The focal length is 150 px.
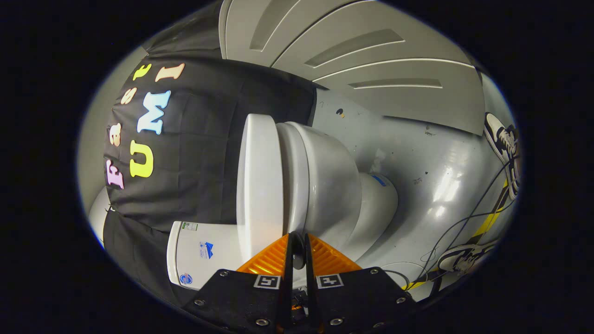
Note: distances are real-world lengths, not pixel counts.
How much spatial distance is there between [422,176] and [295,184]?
43.1 centimetres

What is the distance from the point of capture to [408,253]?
325 millimetres

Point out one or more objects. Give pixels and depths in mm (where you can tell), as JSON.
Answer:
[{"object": "grey panelled door", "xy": [371, 60]}, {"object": "white tank", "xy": [202, 253], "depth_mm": 324}, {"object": "glossy grey floor", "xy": [431, 157], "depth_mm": 325}]

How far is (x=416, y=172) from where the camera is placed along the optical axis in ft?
1.22

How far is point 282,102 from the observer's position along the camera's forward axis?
0.93 m

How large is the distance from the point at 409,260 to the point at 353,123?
0.65 metres

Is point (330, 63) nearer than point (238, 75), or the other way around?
point (330, 63)

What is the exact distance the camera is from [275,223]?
0.411ft

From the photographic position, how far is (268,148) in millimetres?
138

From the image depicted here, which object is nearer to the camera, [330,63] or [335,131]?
[330,63]

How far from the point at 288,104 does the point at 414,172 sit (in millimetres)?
902

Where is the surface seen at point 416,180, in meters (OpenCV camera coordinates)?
(0.355, 0.027, 0.374)

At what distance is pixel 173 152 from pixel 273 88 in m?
0.86

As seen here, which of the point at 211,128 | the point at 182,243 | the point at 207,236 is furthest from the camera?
the point at 211,128

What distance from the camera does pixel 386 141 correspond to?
0.47m

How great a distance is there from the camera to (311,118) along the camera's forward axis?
1060 mm

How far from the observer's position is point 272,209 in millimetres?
125

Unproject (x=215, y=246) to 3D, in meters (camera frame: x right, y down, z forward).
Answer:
(-0.272, 0.264, 0.372)
